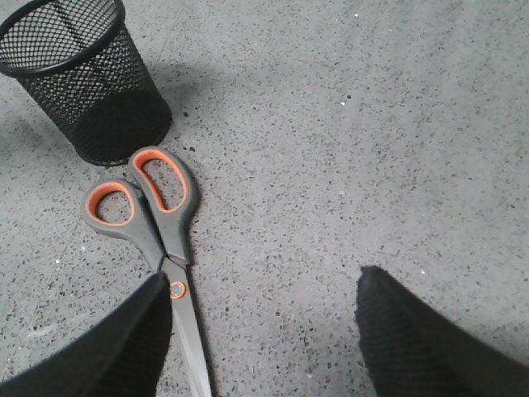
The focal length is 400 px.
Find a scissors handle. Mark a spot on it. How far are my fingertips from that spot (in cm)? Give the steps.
Where the fingertips would meet: pixel (269, 299), depth ≈ 11.7 cm
Scissors handle: pixel (173, 219), depth ≈ 27.2 cm
Forward = object depth − fingertip depth = 27.2 − 11.7 = 15.5 cm
Right of the fingertips ≈ -6.4 cm
Down from the fingertips ≈ -1.2 cm
Distance = √(forward² + right² + down²) = √(15.5² + (-6.4)² + (-1.2)²) = 16.8 cm
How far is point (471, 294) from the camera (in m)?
0.23
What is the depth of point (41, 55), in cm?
29.3
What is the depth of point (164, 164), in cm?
31.6
